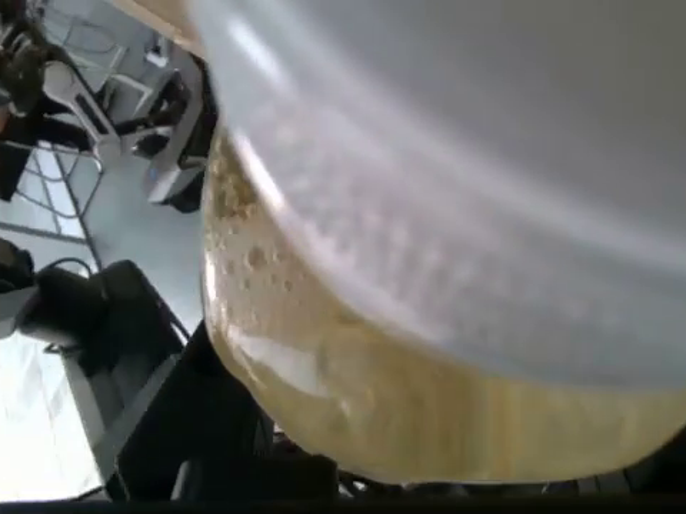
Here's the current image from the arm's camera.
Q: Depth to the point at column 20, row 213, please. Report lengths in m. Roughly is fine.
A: approx. 2.85 m
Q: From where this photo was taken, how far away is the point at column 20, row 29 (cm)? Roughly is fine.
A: approx. 163 cm
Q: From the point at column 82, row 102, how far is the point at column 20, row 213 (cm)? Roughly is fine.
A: approx. 150 cm
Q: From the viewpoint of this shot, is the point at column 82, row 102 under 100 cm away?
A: no
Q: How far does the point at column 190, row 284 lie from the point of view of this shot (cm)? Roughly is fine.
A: approx. 204 cm
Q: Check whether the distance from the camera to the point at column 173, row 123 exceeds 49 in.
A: yes
